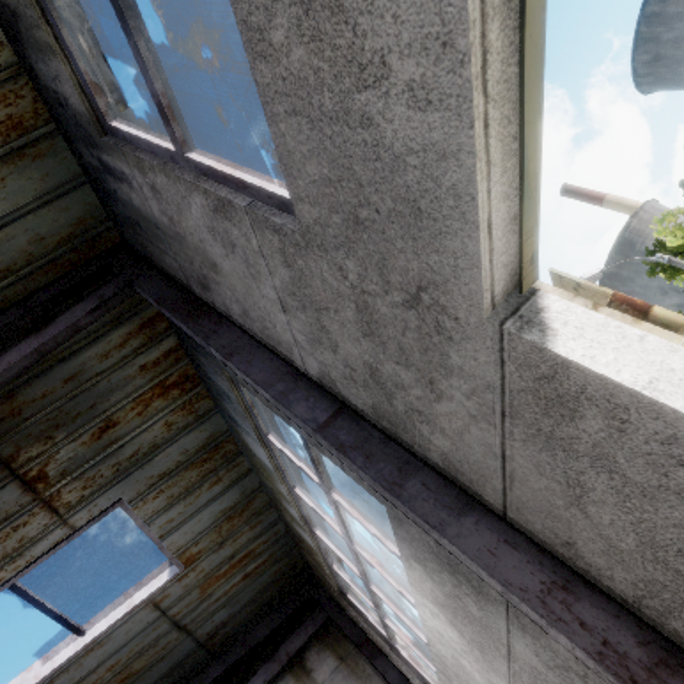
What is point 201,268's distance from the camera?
12.3 feet

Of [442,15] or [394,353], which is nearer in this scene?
[442,15]

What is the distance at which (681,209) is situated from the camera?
23.5m

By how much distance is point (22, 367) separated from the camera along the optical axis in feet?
13.9

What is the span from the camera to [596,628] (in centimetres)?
240

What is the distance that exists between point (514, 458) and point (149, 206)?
9.21ft

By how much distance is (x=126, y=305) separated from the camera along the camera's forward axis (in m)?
5.46

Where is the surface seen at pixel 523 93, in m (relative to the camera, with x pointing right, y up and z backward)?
(0.44, 0.61, -1.39)

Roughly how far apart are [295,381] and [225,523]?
5469 millimetres

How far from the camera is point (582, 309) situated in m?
1.79

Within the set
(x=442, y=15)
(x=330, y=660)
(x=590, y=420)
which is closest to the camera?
(x=442, y=15)

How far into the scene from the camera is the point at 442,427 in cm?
258

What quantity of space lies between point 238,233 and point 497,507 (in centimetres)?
180

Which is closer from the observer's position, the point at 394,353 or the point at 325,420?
the point at 394,353

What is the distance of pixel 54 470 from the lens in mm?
5912

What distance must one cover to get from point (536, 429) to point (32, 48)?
377 cm

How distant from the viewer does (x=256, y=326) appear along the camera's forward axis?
12.0 feet

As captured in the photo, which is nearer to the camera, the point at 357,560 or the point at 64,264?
the point at 64,264

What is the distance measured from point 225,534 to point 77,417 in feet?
11.4

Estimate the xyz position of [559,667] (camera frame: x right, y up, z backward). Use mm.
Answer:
(1202, -1820, -3493)

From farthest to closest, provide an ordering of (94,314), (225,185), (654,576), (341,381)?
(94,314) → (341,381) → (225,185) → (654,576)

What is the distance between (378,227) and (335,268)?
0.45 metres

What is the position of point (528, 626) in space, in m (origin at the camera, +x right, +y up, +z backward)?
(1.02, -1.58, -3.43)
